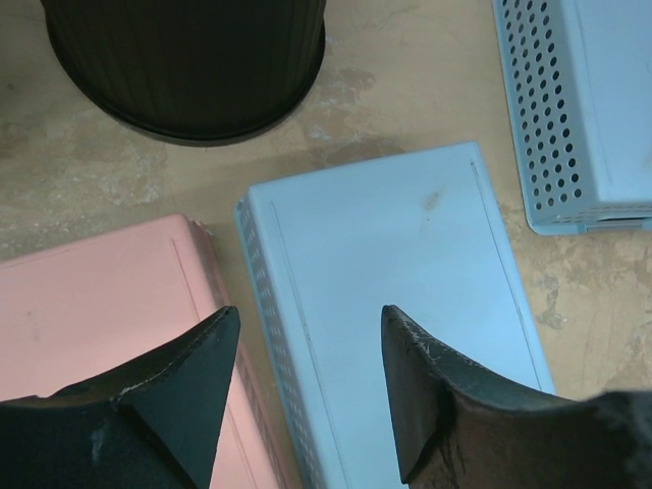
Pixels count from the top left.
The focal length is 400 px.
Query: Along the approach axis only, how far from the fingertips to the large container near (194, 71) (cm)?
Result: 18.1 centimeters ahead.
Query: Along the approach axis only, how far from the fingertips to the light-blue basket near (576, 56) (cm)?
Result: 29.1 centimeters ahead.
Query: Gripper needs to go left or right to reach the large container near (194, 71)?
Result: Left!
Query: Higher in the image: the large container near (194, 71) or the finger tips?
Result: The large container near (194, 71) is higher in the image.
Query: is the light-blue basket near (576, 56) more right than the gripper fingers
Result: Yep.
